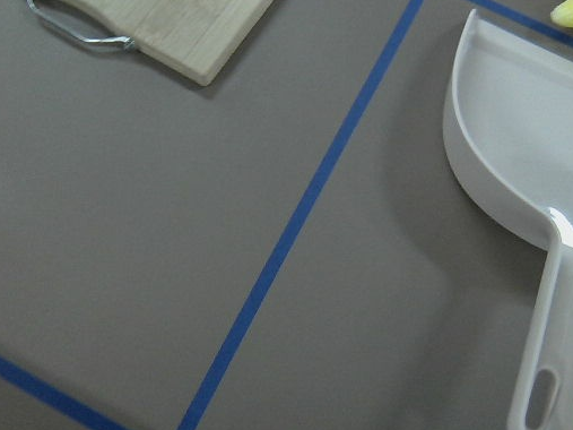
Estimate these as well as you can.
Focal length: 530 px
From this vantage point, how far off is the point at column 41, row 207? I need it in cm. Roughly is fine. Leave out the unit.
37
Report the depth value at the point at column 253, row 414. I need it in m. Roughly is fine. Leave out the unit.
0.33
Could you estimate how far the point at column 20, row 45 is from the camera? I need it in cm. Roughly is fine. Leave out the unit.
40
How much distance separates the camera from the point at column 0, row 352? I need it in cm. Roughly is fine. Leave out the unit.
34
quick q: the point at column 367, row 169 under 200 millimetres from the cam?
no
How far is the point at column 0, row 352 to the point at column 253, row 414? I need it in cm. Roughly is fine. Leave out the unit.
16
